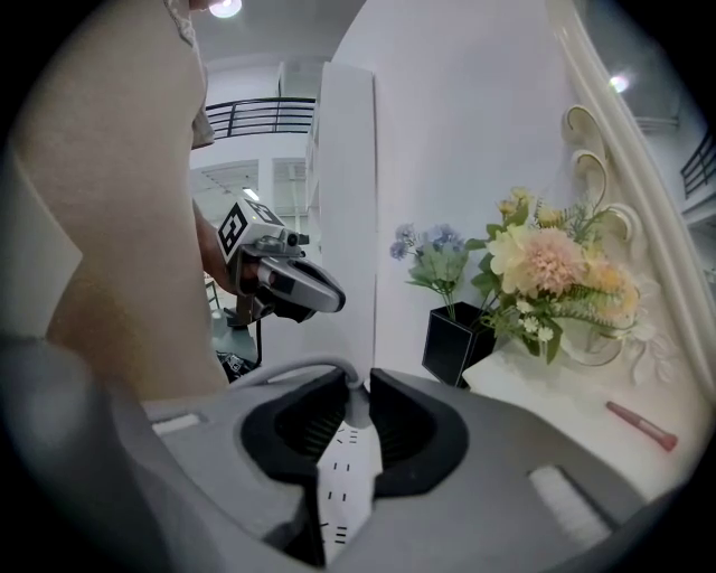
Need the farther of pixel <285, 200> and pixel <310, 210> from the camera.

Pixel <285, 200>

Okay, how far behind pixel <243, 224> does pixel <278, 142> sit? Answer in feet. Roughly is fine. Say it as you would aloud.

Seven feet

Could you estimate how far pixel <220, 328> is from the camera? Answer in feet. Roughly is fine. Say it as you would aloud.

Seven feet

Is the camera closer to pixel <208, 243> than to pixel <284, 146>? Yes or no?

Yes

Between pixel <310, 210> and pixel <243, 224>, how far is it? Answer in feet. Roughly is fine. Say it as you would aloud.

Four feet

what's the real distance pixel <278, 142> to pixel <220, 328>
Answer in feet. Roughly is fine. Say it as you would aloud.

Eleven feet

